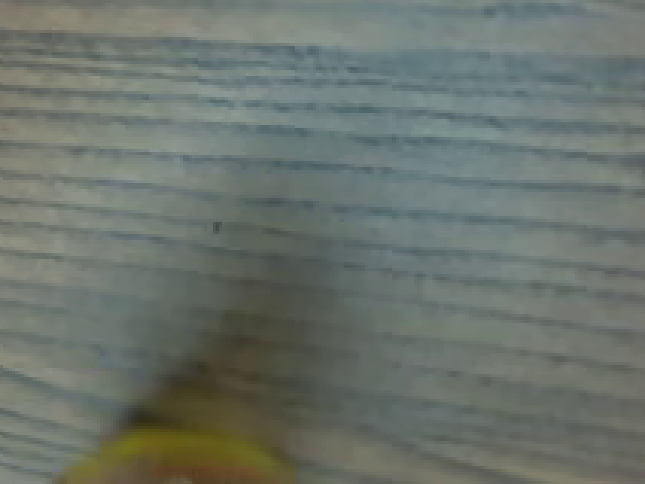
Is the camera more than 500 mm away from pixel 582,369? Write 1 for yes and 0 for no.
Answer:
0
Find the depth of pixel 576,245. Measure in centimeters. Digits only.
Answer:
26.8
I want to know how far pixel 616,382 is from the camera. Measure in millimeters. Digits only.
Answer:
269
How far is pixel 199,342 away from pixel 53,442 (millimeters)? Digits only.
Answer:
48
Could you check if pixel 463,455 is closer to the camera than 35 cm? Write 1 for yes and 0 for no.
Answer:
1
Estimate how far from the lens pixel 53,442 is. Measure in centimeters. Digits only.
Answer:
26.1
